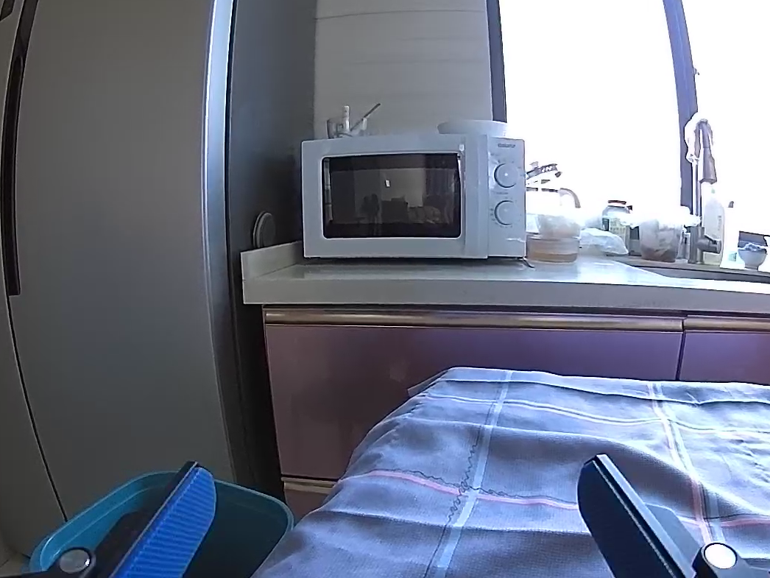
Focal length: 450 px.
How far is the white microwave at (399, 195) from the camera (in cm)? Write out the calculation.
Physical span ~ 44.1 cm
Edges: (302, 195), (524, 195)
Span in pixels = 524 - 302 = 222 px
Depth = focal length * physical span / span in pixels = 450 * 44.1 / 222 = 89.4 cm
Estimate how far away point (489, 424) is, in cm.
37.5
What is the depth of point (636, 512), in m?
0.08
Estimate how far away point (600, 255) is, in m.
1.13
